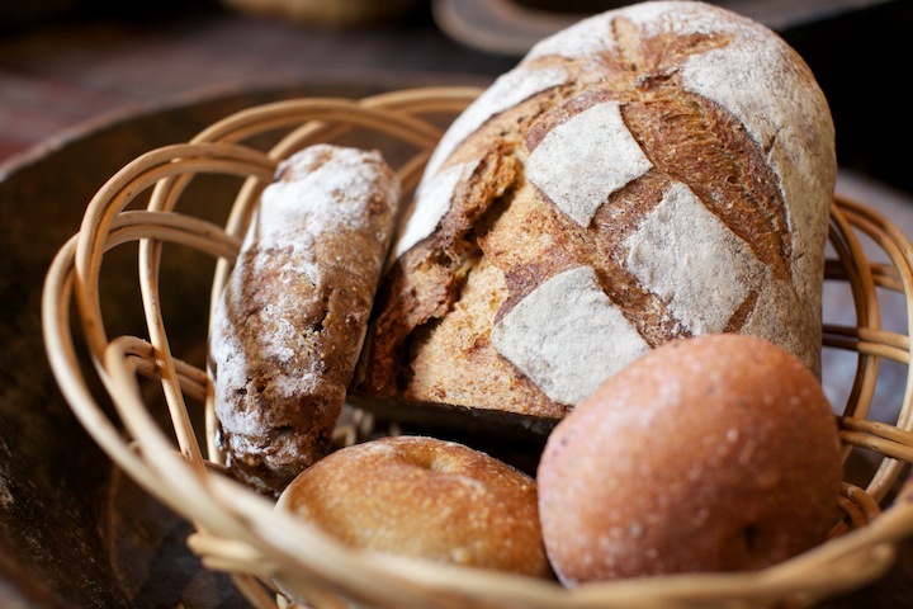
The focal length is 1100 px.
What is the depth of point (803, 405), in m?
0.34
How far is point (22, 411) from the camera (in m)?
0.45
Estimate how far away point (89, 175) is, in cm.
54.7
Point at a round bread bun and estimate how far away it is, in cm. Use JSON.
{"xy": [692, 466], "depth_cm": 33.0}
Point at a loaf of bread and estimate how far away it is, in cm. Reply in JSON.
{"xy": [298, 310], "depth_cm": 41.7}
